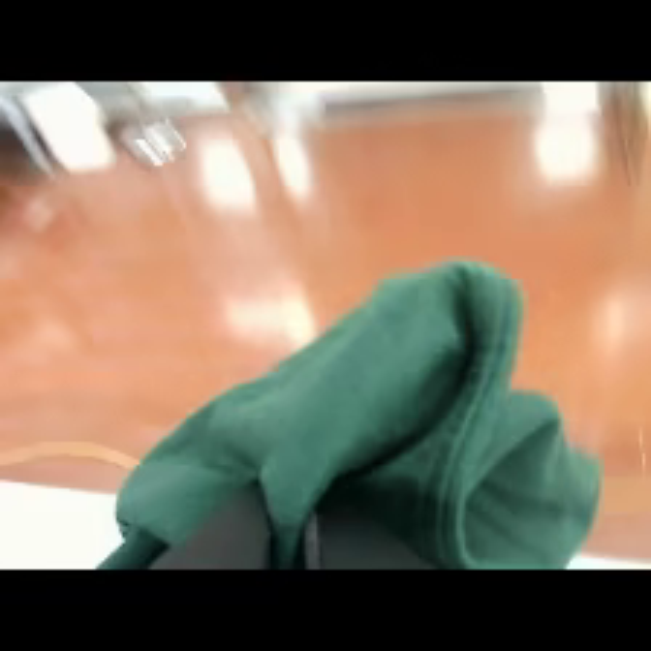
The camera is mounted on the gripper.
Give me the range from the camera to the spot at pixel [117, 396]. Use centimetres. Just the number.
73
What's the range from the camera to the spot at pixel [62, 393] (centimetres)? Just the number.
75
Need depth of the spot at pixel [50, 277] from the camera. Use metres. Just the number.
0.81
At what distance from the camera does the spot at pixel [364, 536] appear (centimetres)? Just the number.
15
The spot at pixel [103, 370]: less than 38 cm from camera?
No
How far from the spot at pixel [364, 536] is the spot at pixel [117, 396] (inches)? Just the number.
24
